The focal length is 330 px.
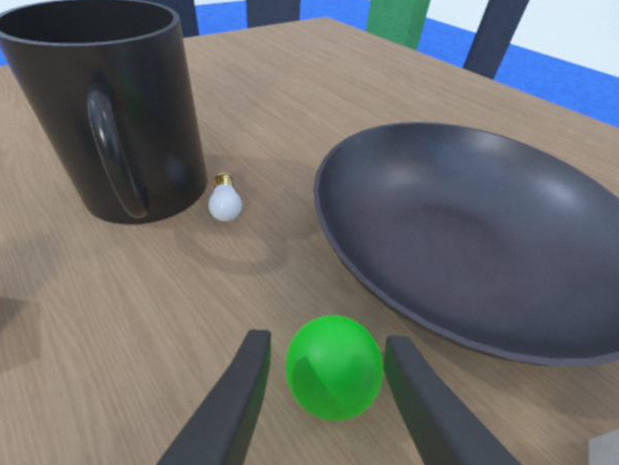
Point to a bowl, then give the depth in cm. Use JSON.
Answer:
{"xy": [493, 245], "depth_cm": 23.3}

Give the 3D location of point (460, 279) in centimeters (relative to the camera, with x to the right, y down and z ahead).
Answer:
(9.4, 2.9, 21.0)

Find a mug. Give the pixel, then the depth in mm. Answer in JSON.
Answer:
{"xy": [134, 89], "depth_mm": 169}

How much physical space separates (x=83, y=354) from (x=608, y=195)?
32.1 cm

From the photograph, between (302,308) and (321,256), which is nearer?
(302,308)

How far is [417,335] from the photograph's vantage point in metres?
0.185

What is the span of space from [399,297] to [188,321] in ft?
0.382

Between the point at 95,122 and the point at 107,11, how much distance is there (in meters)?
0.115

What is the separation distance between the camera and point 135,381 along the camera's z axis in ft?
0.515

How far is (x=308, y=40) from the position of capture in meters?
0.528

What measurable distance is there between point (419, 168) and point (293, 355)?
19.3cm

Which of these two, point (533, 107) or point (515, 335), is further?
point (533, 107)

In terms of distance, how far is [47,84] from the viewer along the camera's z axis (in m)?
0.158

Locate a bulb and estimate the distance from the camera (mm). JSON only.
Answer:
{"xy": [224, 199], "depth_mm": 219}

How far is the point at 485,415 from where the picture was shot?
0.159 m

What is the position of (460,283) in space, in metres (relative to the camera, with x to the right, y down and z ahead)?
(0.093, 0.031, 0.208)

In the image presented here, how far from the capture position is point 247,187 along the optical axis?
262mm

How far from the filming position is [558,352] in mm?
154

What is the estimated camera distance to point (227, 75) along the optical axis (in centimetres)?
41.1

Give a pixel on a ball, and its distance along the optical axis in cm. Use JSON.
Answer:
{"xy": [334, 368], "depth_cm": 12.8}
